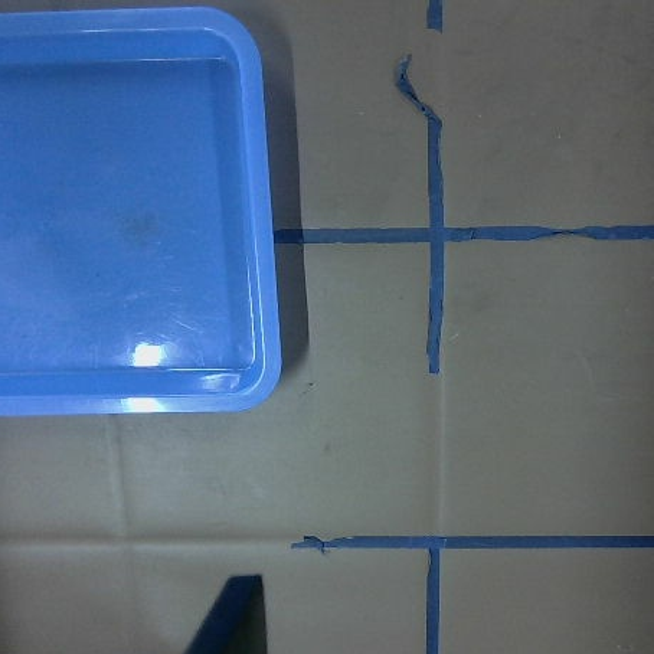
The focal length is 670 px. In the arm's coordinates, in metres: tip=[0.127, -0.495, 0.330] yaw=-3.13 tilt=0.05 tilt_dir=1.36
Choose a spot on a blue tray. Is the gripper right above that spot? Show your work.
Blue tray: at (113, 245)
Spot straight below the gripper: (437, 351)
Gap right in the picture ~ -0.229 m
Gap up in the picture ~ 0.082 m
Picture right, in the arm's axes = (cos(yaw), sin(yaw)) = (cos(-3.13), sin(-3.13)) = (-1.000, -0.012)
Picture up, in the arm's axes = (-sin(yaw), cos(yaw)) = (0.012, -1.000)
Move = gap right * picture right + gap up * picture up = -0.229 * (-1.000, -0.012) + 0.082 * (0.012, -1.000) = (0.230, -0.079) m
Target = tip + move = (0.127, -0.495) + (0.230, -0.079) = (0.357, -0.574) m
Length of the move = sqrt(0.230**2 + (-0.079)**2) = 0.243 m
Lined up (within 0.02 m)? 0.243 >= 0.02, so no
